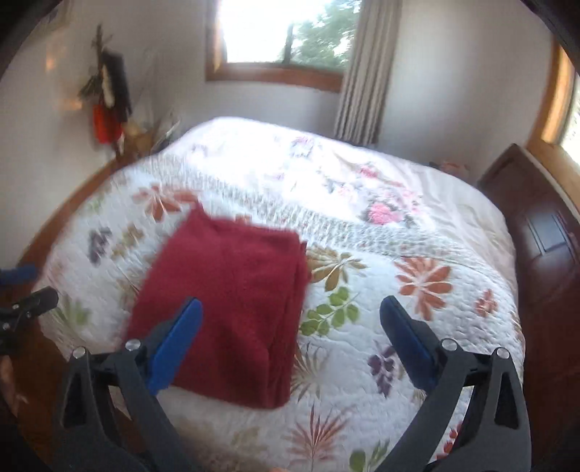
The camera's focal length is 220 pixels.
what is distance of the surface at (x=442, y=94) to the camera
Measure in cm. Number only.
117.8

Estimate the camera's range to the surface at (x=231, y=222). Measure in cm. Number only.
37.7

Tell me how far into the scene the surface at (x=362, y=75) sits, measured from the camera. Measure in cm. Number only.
125.8

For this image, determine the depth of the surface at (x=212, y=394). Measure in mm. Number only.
214

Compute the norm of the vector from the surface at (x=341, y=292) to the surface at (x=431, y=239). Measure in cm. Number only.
31.8

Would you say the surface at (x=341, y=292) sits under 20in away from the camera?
yep

